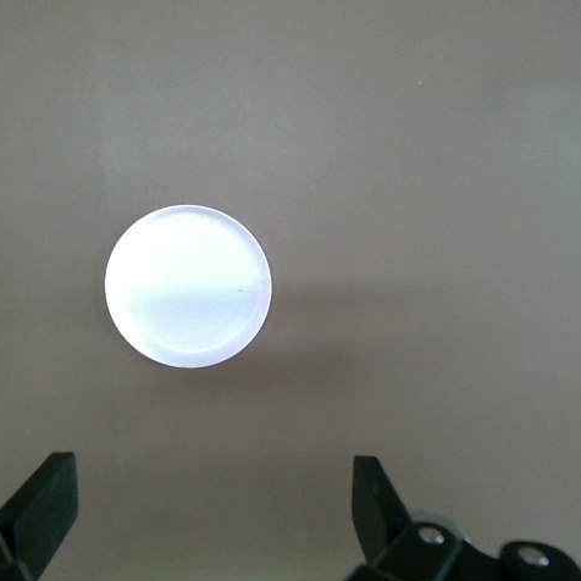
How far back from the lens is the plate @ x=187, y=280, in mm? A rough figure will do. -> 540
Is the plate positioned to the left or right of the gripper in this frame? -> left
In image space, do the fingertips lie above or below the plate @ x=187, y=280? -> below
